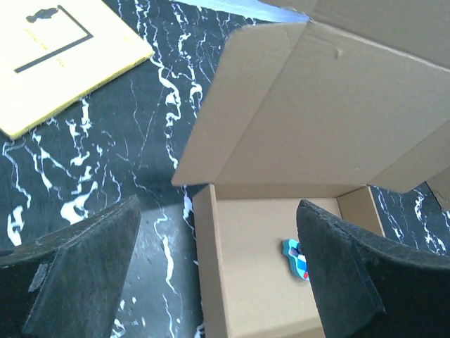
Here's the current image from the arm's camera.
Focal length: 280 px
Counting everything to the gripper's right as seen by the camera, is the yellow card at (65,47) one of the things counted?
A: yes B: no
B

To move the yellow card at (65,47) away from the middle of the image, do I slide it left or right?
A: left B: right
A

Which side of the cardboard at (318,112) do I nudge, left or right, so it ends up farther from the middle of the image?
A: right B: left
B

